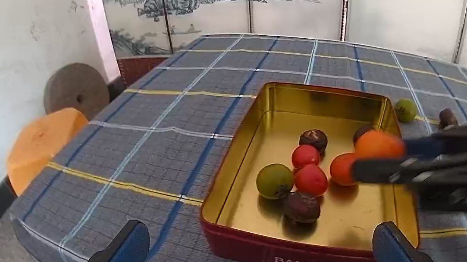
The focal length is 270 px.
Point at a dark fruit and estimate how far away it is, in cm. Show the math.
Position in the image: (300, 208)
Edges: (283, 205), (319, 208)
Apparent size = √((319 − 283)² + (208 − 205)²) = 36 px
True size ≈ 3.3 cm
Distance = focal length × true size / apparent size = 270 × 3.3 / 36 = 24.8 cm
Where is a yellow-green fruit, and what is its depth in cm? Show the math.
Position in the image: (274, 179)
Edges: (256, 181), (293, 181)
Apparent size = 293 − 256 = 37 px
True size ≈ 3.6 cm
Distance = focal length × true size / apparent size = 270 × 3.6 / 37 = 26.3 cm
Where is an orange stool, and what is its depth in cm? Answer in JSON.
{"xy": [42, 140], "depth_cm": 63.7}
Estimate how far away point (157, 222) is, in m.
0.247
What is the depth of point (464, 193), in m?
0.096
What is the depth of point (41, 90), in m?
1.109
